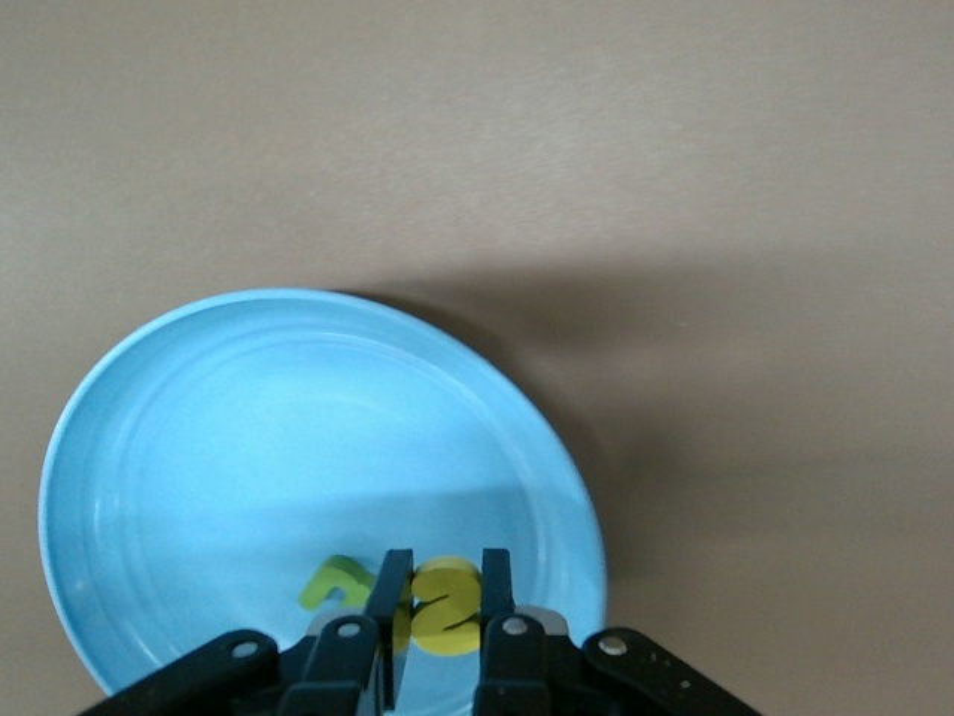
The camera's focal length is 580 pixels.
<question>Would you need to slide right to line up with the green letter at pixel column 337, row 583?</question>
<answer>no</answer>
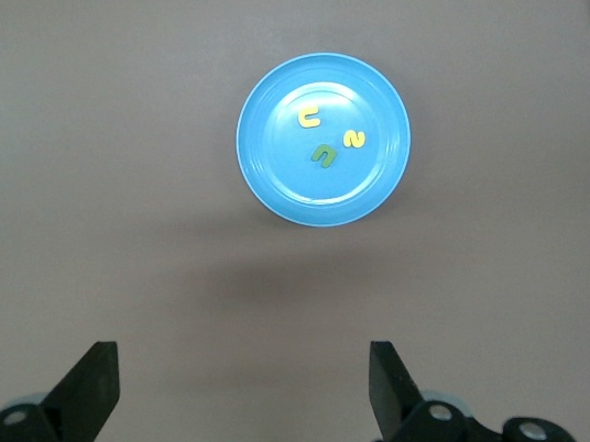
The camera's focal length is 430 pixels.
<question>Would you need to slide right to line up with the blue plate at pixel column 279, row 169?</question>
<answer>yes</answer>
